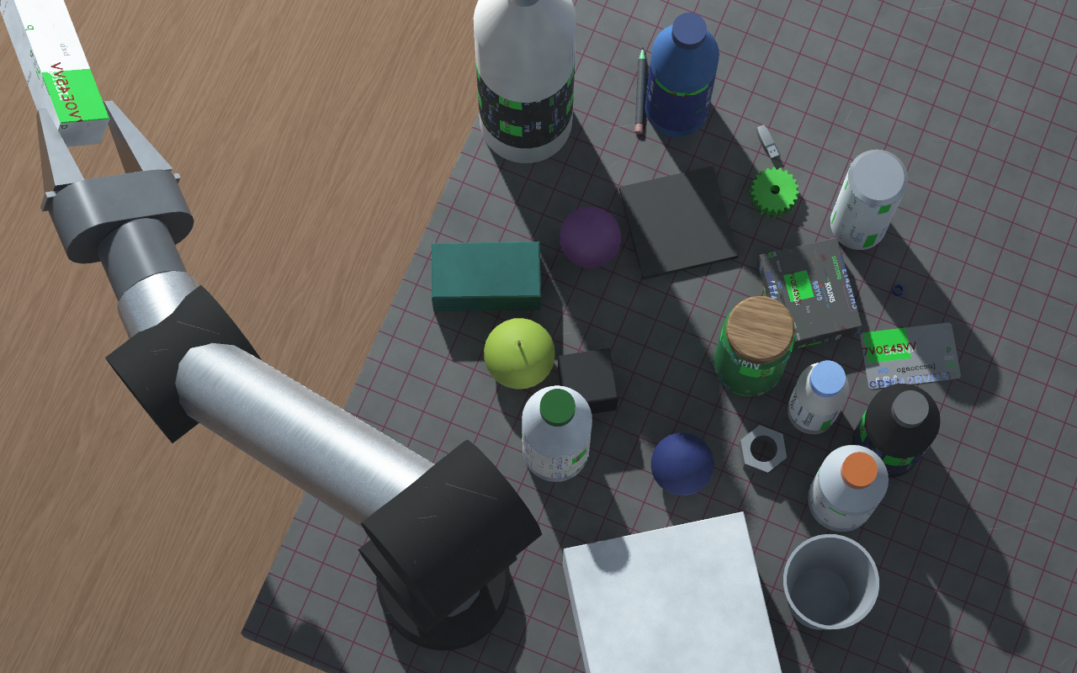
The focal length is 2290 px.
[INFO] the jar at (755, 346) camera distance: 1.99 m
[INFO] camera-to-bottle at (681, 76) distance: 2.04 m
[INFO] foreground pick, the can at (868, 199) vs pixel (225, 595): the can at (868, 199)
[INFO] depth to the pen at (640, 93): 2.18 m
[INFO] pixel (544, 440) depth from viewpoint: 1.96 m
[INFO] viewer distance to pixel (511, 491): 1.64 m
